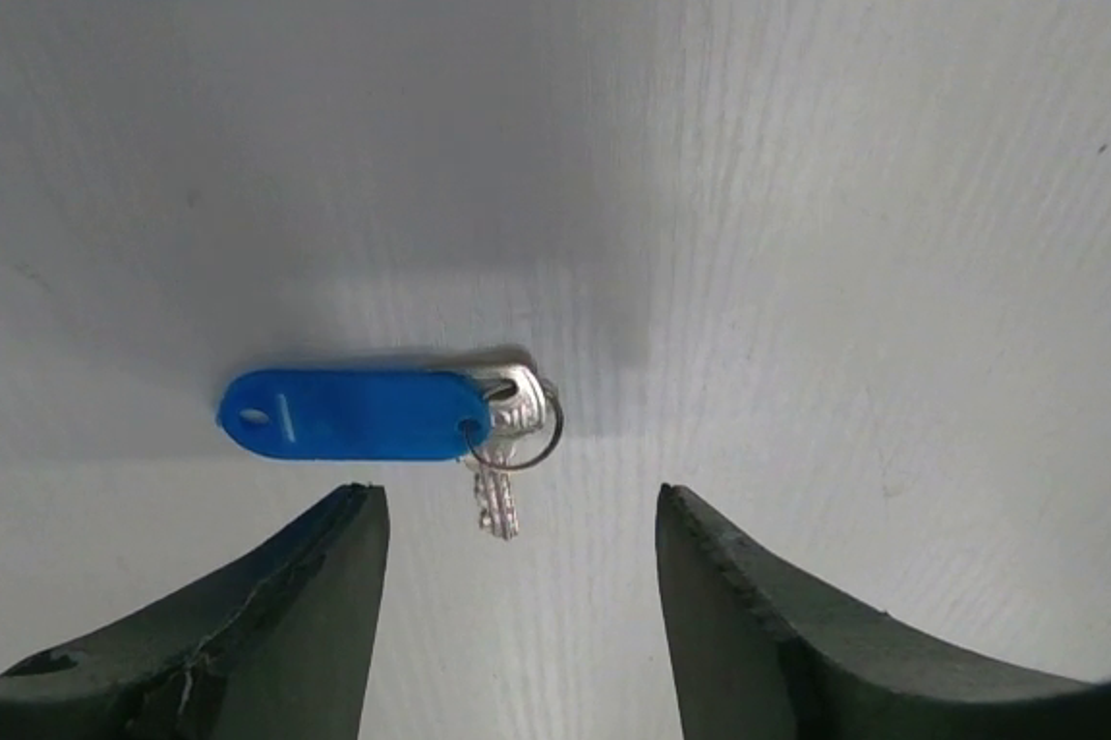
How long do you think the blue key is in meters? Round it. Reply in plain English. End to end, the blue key spans about 0.05 m.
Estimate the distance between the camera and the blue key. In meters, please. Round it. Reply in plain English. In camera coordinates, the blue key has a depth of 0.16 m.
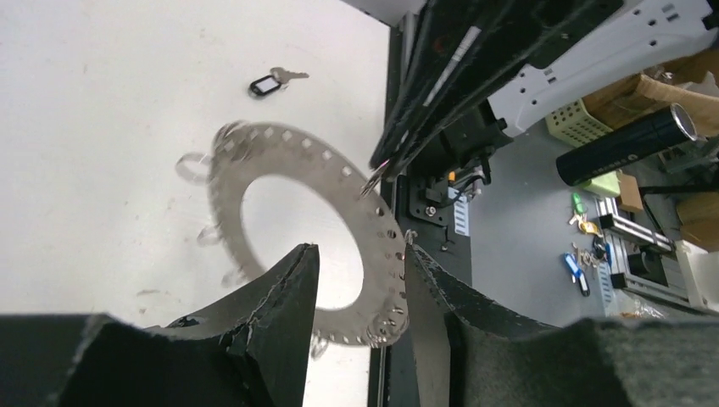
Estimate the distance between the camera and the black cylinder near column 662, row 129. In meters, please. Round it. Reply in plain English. In camera coordinates, the black cylinder near column 662, row 129 has a depth of 0.61 m.
